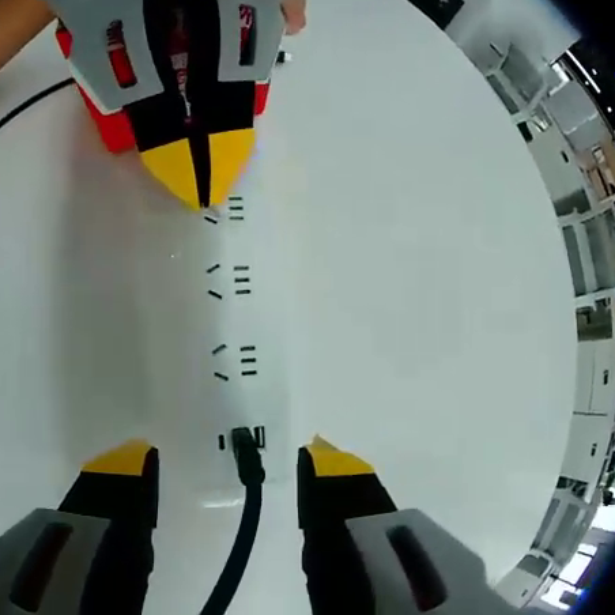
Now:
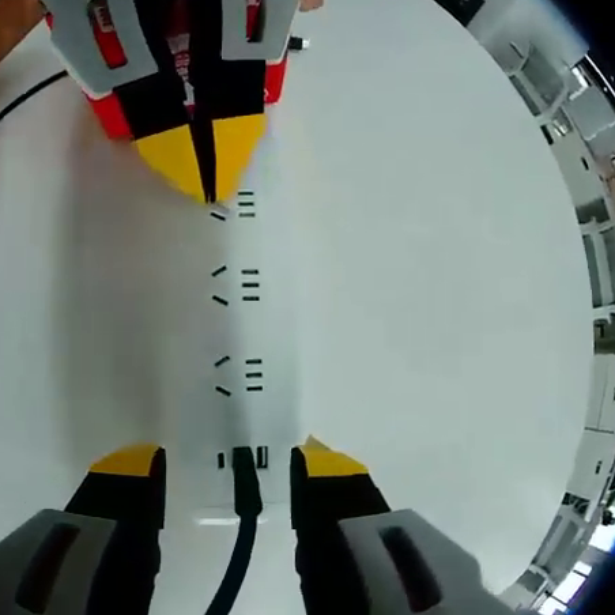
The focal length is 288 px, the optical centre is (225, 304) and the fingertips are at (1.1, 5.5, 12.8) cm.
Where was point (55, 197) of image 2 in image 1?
[53, 205]
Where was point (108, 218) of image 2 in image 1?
[106, 223]
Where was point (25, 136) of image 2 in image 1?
[20, 145]
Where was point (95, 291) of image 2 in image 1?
[95, 292]
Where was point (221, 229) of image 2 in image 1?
[213, 231]
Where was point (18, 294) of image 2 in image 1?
[15, 298]
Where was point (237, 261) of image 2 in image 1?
[229, 260]
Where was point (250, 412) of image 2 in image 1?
[246, 395]
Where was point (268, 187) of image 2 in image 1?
[256, 191]
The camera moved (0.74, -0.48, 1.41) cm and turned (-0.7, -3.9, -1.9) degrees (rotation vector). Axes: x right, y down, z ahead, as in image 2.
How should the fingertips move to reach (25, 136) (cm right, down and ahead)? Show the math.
Same point in image 1: (20, 145)
Lens distortion: too large to triangulate
Estimated depth ~ 14.5 cm
Right of the camera ~ -14.6 cm
Down from the camera ~ -12.3 cm
From the fingertips = (right, down, depth) - fingertips = (-14.6, -12.3, 14.5) - (1.1, 5.5, 12.8) = (-15.7, -17.8, 1.7) cm
Between the fingers? no
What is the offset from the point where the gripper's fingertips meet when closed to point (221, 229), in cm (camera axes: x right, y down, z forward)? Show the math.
Same point in image 1: (213, 231)
Lens distortion: small
With the camera's turn undone = (213, 231) rotated by (0.7, 3.9, 1.9) degrees = (235, 227)
Parallax in x = 235 - 221 = 14 px
Pixels from centre = 235 - 225 = 10 px
Depth = (focal length * move right - pixels from centre * move ahead) / parallax = (288 * 0.74 - 10 * 1.41) / 14 = (213.12 - 14.1) / 14 = 199.02 / 14 = 14.2 cm
Right of the camera = (x - centre x) * depth / focal length = (221 - 225) * 14.2 / 288 = -0.2 cm
Down from the camera = (y - centre y) * depth / focal length = (229 - 304) * 14.2 / 288 = -3.7 cm
From the fingertips = (right, down, depth) - fingertips = (-0.2, -3.7, 14.2) - (1.1, 5.5, 12.8) = (-1.3, -9.2, 1.4) cm
Between the fingers? no
